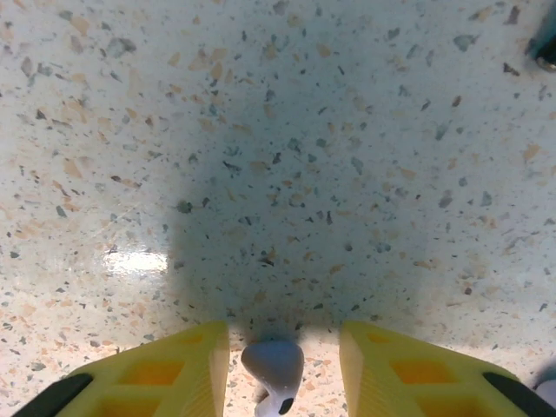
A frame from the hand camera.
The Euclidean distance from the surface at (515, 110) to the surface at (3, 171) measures 118 millimetres.
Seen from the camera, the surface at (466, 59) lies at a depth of 70 millimetres.
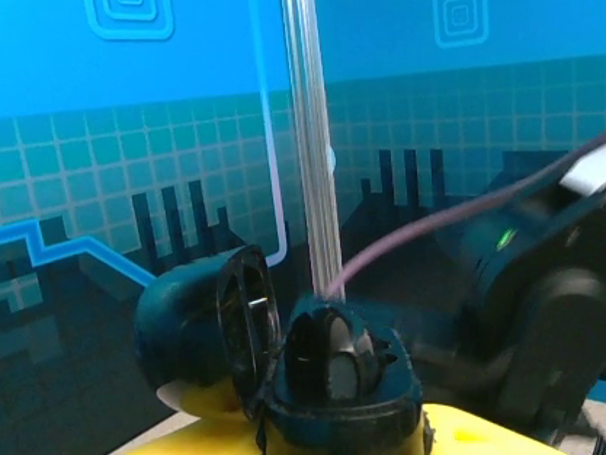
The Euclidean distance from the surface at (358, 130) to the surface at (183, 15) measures 298 millimetres.
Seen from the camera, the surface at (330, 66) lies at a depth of 873 millimetres.
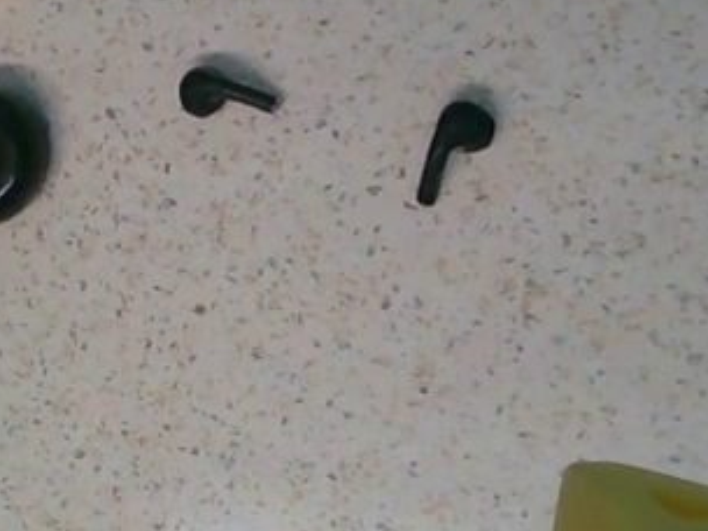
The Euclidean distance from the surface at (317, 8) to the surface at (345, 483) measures 147 millimetres.
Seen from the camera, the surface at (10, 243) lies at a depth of 321 millimetres.
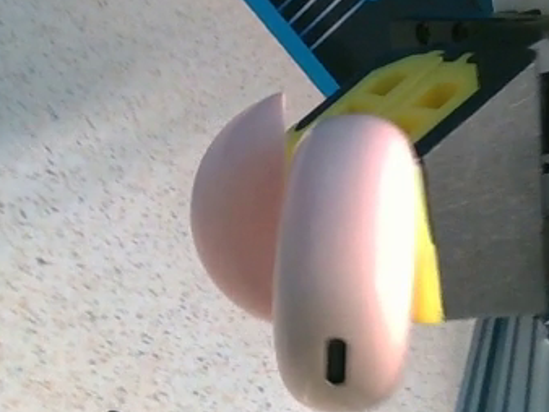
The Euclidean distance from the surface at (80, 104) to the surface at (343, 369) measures 365 millimetres.
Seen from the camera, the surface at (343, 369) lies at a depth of 87 millimetres.
